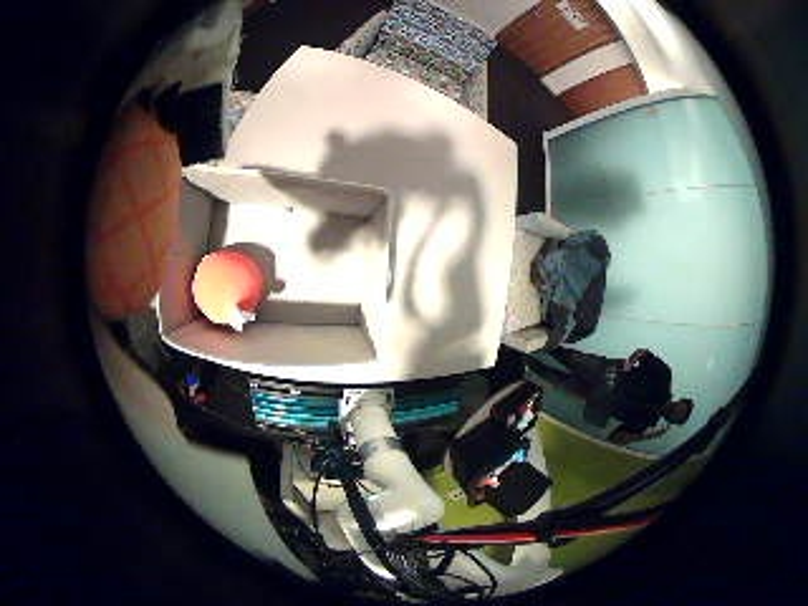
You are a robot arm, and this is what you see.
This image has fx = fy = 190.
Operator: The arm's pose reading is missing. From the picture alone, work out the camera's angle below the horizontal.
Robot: Around 66°
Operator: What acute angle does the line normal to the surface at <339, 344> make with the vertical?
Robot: Around 90°
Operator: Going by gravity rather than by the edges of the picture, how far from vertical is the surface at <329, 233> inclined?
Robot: Around 89°
